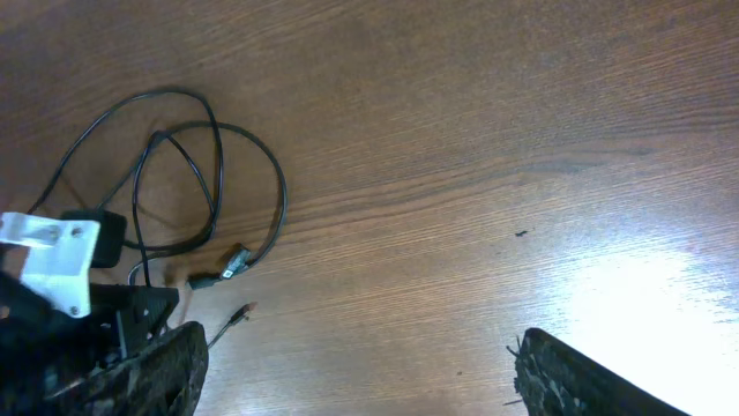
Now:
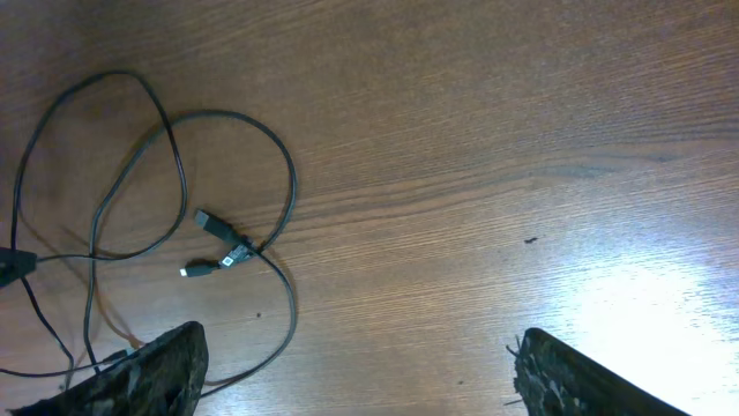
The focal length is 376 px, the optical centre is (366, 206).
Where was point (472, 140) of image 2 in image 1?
[462, 140]
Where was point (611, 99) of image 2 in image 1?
[590, 98]
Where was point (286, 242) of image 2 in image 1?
[289, 242]
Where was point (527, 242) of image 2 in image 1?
[517, 235]
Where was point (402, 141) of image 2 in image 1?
[396, 143]
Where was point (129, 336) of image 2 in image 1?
hidden
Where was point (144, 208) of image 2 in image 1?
[153, 215]
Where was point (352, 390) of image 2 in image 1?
[356, 384]
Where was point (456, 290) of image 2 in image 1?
[452, 284]
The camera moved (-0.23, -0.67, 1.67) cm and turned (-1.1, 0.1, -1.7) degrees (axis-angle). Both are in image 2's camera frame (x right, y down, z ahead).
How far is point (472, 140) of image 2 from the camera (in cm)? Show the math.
In image 1: (462, 140)
Lens distortion: small
Without the rotation = (462, 140) rotated by (1.1, -0.1, 1.7) degrees = (464, 135)
Parallax in x = 464 - 472 = -8 px, too small to triangulate
Estimated depth ≈ 29.6 cm
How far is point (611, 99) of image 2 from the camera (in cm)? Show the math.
In image 1: (590, 98)
Lens distortion: small
Without the rotation = (590, 98) rotated by (1.1, -0.1, 1.7) degrees = (594, 97)
Parallax in x = 594 - 611 = -17 px
Pixels from centre = 594 - 366 = 228 px
Depth = (focal length · move right - pixels from centre · move ahead) / parallax = (376 · (-0.23) - 228 · 1.67) / (-17) = (-86.48 - 380.76) / (-17) = -467.24 / (-17) = 27.5 cm
